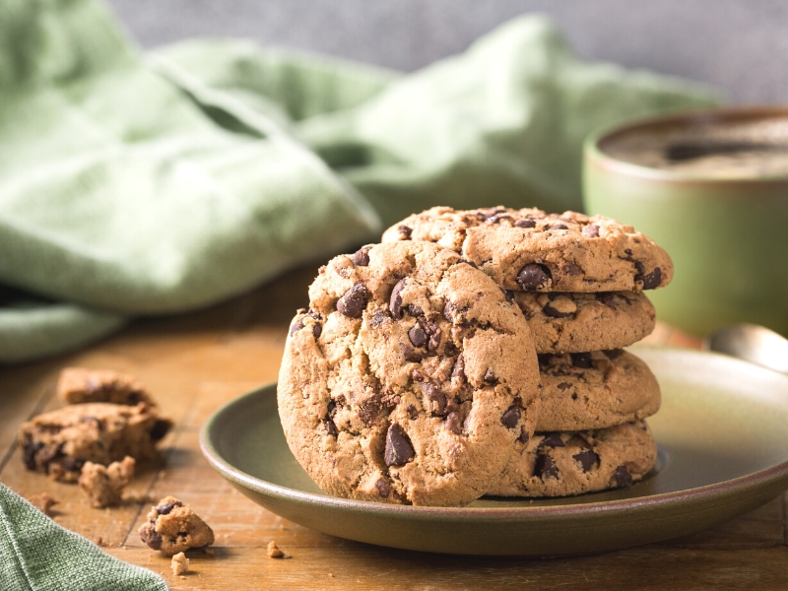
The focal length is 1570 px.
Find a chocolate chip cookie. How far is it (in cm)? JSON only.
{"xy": [543, 248], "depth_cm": 38.6}
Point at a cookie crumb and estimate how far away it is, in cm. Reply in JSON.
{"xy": [174, 528], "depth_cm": 39.8}
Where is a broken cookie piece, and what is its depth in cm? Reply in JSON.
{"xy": [89, 437], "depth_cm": 46.0}
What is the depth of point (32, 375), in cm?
55.3
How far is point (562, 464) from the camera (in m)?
0.395
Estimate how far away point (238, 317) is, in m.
0.618
